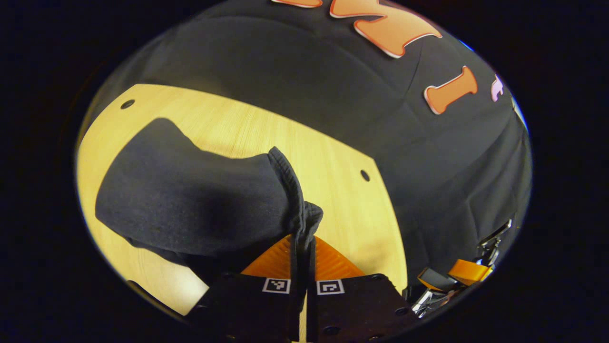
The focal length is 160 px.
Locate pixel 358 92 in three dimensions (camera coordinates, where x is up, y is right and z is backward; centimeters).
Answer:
(26.6, 15.6, -35.5)

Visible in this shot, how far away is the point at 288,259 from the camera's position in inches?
3.76

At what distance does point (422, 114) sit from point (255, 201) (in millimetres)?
572

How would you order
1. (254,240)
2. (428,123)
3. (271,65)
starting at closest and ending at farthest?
(254,240) → (271,65) → (428,123)

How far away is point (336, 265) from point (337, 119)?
48.5 centimetres

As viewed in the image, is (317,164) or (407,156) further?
(407,156)

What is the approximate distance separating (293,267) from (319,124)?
0.492 m

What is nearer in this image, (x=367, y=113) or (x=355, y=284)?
(x=355, y=284)

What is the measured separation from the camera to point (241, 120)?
37.8 centimetres

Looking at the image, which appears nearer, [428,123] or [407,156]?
[428,123]

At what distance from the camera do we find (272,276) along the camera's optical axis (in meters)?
0.072

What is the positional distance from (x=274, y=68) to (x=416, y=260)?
1211mm

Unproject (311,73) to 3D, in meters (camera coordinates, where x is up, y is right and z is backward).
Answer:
(0.308, 0.019, -0.322)

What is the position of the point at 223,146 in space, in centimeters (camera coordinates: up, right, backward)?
(7.8, -19.0, -31.6)

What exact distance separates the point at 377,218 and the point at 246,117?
0.539 m

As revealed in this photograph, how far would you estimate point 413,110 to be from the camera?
0.366 m

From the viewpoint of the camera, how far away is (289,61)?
0.935 feet

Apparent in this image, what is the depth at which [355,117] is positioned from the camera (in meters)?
0.450

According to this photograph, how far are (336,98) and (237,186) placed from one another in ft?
1.286

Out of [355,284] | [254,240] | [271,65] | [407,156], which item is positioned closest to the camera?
[355,284]

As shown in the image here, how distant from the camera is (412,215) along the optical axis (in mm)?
685

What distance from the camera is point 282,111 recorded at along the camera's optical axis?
442 mm

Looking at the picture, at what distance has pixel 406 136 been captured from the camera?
48.4 cm
